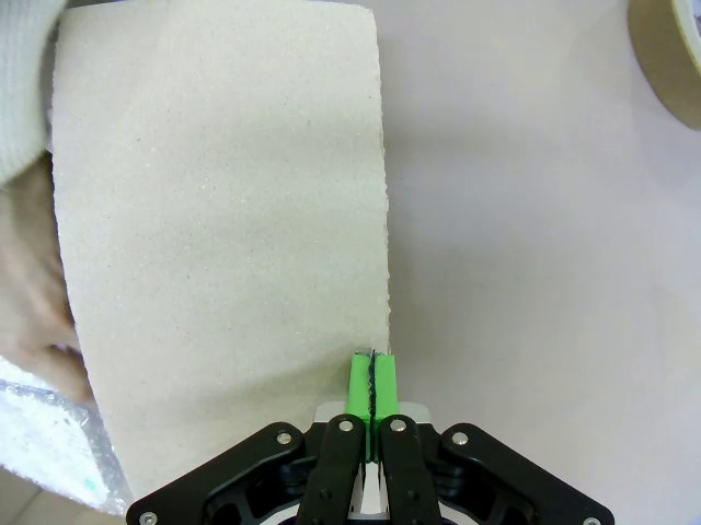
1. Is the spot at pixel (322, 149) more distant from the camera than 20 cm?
no
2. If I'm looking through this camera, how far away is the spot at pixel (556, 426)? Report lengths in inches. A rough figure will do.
roughly 9 in
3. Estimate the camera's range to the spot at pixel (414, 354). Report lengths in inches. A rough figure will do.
roughly 9 in
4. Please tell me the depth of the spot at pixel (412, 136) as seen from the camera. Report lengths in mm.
roughly 192 mm
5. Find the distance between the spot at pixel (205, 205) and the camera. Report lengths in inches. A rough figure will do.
roughly 5 in
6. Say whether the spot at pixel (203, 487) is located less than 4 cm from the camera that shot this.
no
